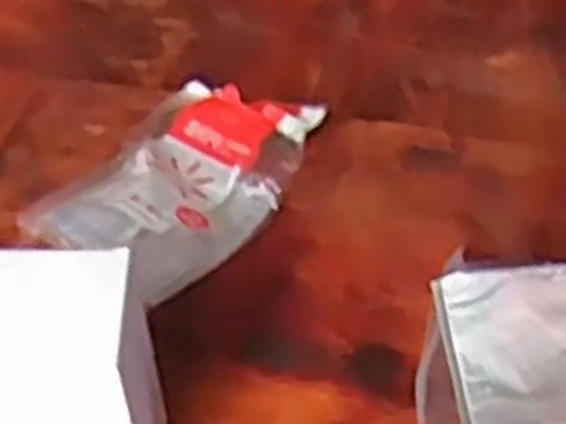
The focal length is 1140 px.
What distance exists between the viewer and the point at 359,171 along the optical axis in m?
1.10

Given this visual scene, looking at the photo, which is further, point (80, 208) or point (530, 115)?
point (530, 115)

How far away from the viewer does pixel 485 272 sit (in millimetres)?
997

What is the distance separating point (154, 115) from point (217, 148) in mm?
89

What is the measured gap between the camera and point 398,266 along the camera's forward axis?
1032 millimetres

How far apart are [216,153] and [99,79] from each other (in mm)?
258

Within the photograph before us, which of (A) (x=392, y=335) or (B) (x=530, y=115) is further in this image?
(B) (x=530, y=115)

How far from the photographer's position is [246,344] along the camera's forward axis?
97.2 cm

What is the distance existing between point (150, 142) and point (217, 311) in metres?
0.21

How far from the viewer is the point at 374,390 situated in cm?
93.5

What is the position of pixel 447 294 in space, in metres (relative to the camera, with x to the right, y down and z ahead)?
(0.142, 0.072, 0.982)

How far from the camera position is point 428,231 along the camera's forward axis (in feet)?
3.50

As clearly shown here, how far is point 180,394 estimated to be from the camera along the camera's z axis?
93.6 cm

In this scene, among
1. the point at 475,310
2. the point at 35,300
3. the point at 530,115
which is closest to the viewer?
the point at 35,300

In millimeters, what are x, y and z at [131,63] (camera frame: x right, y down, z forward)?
(-157, -157, 1275)

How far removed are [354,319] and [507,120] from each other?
0.33 metres

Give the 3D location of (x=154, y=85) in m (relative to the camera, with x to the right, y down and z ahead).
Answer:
(-0.133, -0.134, 1.270)

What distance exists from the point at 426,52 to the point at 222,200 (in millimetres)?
344

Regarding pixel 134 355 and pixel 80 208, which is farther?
pixel 80 208

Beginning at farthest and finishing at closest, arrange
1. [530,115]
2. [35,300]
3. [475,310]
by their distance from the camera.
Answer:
[530,115]
[475,310]
[35,300]

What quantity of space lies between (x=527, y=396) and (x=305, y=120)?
364 millimetres

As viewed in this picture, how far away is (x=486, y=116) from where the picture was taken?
120.9 centimetres

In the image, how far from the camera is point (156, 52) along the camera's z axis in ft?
4.32
